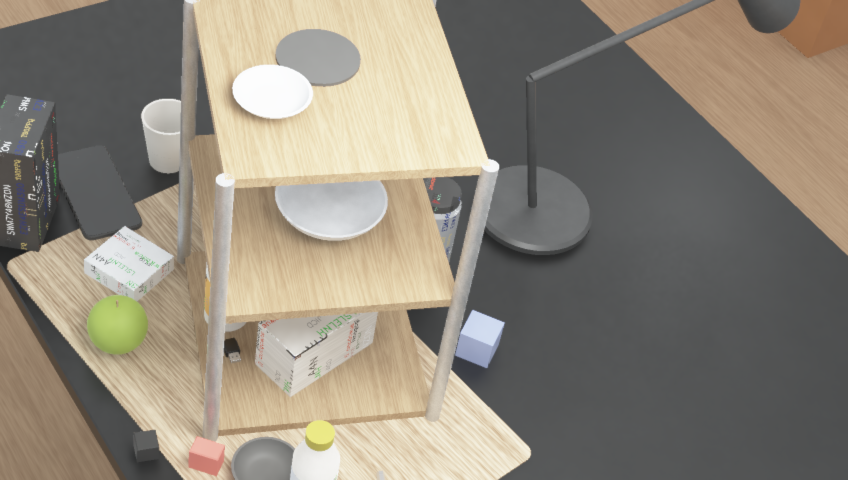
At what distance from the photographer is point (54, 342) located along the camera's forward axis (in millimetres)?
1775

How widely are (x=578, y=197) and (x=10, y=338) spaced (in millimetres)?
1115

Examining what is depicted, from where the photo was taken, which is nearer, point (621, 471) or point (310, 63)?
point (310, 63)

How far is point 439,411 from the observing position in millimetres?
1757

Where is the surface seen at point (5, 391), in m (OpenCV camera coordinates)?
(-0.706, 0.256, 2.538)

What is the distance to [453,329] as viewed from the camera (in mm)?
1647

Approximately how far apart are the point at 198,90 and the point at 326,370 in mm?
538

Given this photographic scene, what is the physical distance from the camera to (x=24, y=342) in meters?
2.615

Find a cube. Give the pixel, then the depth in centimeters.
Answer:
(479, 339), 181.3 centimeters

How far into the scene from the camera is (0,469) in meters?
2.431

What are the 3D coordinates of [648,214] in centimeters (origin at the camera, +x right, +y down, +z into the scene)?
(30.9, -3.5, 206.7)

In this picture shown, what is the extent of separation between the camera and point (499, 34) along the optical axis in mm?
2298

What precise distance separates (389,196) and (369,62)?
0.669ft

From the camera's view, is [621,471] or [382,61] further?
[621,471]

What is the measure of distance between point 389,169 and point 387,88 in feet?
0.394

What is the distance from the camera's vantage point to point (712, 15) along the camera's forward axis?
355.9 cm

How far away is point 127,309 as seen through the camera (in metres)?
1.740

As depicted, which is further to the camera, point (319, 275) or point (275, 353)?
point (275, 353)
